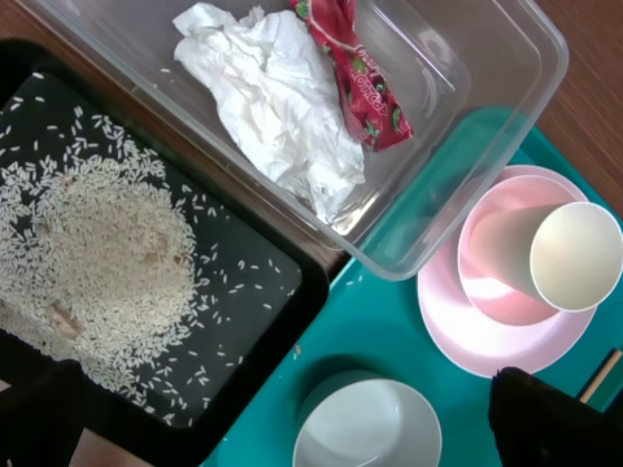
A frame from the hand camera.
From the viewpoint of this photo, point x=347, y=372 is 35.6 centimeters away.
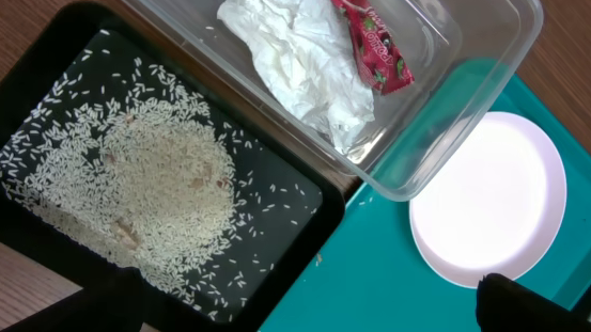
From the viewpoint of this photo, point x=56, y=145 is 30.1 centimeters away.
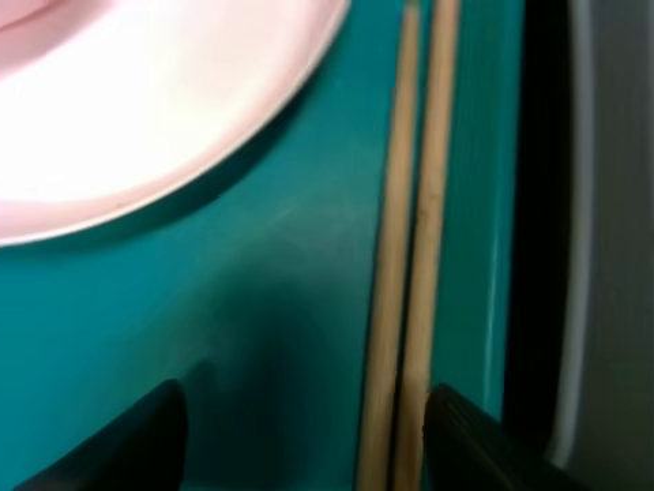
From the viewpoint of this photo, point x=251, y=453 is 11.3 centimeters away.
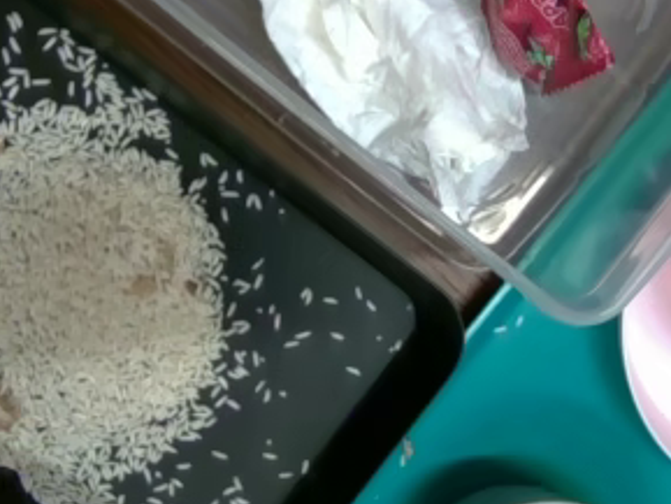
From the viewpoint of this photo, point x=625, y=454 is 36.4 centimeters away.
